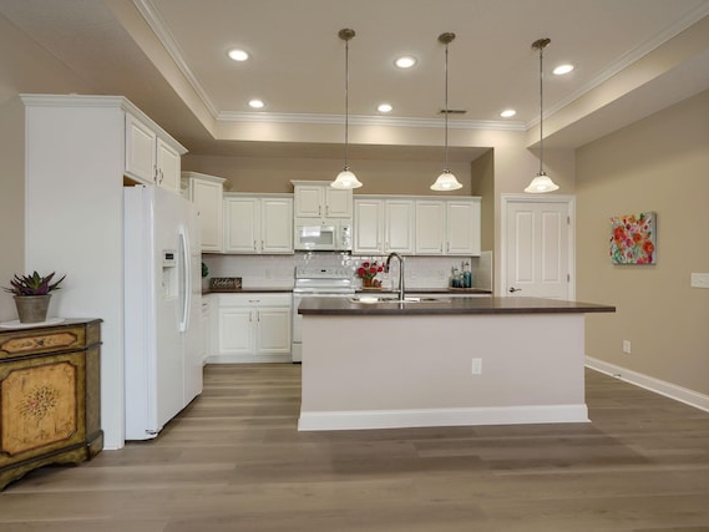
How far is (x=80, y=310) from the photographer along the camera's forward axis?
2390 mm

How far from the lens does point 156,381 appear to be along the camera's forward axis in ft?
8.29

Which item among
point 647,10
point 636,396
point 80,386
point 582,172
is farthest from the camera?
point 582,172

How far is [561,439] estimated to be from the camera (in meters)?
2.56

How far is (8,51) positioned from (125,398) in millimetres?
2369

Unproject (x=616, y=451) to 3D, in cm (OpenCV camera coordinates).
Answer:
(172, 122, 238)

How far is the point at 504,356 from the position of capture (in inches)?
112

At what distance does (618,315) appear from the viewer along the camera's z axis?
4.05 meters

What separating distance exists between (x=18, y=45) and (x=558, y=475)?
4.34 metres

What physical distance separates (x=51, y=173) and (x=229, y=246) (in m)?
2.48

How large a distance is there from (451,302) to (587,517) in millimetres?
1612

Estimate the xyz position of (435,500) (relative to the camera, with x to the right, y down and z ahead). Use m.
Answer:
(0.42, 1.22, 1.88)

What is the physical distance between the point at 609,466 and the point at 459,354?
110 cm

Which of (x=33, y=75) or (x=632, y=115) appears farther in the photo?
(x=632, y=115)

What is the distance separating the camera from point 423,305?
2751 millimetres

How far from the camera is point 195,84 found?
3569mm

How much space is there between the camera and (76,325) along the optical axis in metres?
2.20

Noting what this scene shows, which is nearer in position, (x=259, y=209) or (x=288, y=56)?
(x=288, y=56)

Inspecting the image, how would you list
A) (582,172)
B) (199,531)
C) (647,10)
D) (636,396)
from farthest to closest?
(582,172) > (636,396) > (647,10) > (199,531)

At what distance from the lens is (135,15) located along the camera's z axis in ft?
8.17

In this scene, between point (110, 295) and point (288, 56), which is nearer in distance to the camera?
point (110, 295)

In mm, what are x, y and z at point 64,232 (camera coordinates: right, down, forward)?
(-1931, -224, 2384)

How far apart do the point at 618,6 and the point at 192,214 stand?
11.9ft
